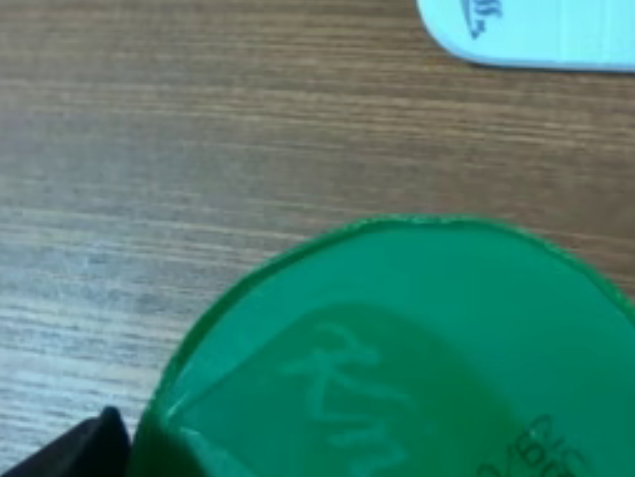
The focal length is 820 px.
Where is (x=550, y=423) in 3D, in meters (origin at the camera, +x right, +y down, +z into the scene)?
(0.025, 0.019, 0.086)

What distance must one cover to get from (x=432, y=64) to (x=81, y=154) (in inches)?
3.97

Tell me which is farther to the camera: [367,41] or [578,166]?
[367,41]

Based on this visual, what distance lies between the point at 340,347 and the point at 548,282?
0.96 inches

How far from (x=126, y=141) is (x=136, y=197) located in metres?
0.019

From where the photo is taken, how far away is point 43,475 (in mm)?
83

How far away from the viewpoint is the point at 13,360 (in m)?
0.213

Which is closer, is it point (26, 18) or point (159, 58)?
point (159, 58)

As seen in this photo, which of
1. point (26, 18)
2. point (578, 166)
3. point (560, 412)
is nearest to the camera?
point (560, 412)

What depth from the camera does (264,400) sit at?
0.306 feet

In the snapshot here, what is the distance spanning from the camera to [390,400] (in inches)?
3.55

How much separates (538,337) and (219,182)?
142 mm

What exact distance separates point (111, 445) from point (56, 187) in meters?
0.149

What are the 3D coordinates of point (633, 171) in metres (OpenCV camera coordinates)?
(0.076, -0.016, 0.189)

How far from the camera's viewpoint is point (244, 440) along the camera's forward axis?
0.093m

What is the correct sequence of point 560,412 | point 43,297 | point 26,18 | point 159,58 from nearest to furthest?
point 560,412 < point 43,297 < point 159,58 < point 26,18

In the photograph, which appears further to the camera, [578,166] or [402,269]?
[578,166]

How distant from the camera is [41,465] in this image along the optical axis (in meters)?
0.085

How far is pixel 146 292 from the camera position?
210mm

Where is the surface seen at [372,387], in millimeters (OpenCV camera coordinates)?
(6, 16, 91)

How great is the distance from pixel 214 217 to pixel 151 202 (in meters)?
0.019

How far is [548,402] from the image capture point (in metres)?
0.086

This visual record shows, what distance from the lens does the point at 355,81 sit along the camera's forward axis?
22.1 centimetres
